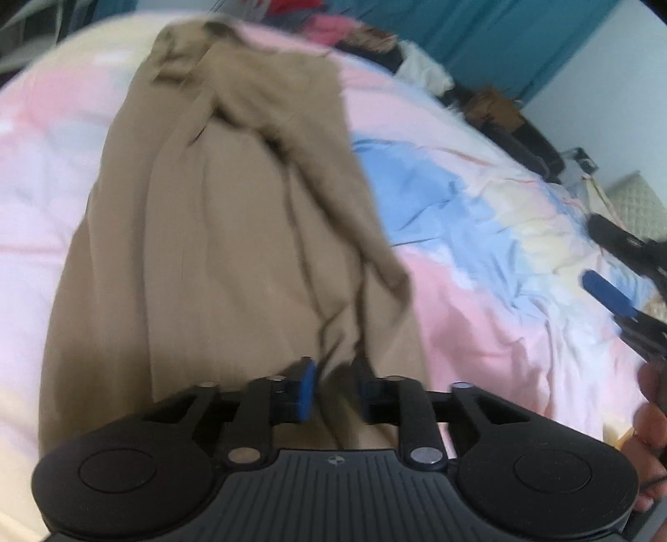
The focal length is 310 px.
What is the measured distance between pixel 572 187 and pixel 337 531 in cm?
169.5

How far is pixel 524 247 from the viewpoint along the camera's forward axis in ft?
1.45

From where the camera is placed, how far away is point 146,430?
0.205 feet

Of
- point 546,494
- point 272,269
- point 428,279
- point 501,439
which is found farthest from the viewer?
point 428,279

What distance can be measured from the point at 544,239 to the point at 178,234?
633mm

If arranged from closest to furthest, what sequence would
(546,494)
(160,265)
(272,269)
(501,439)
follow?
1. (546,494)
2. (501,439)
3. (160,265)
4. (272,269)

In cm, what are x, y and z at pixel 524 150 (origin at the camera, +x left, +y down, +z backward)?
(-84.4, -63.3, -110.4)

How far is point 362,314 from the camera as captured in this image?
18.0 cm

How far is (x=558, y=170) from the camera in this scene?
51.87 inches

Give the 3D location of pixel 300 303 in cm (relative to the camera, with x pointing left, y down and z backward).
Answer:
(2.0, 0.7, -17.4)

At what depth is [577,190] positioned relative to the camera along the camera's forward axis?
1.11 meters

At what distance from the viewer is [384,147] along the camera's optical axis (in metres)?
0.36

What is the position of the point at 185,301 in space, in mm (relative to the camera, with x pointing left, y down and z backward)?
(75, 5, -141)

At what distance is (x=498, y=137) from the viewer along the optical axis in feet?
3.47

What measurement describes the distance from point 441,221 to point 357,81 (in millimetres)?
299

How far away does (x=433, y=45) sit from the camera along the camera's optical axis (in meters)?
1.22

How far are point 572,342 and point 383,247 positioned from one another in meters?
0.41

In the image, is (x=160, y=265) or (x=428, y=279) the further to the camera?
(x=428, y=279)

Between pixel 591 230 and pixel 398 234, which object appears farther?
pixel 398 234

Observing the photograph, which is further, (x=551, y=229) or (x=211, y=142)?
(x=551, y=229)

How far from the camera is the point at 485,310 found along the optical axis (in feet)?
0.99

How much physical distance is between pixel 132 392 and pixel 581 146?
2.09 m

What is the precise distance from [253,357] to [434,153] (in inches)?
16.61
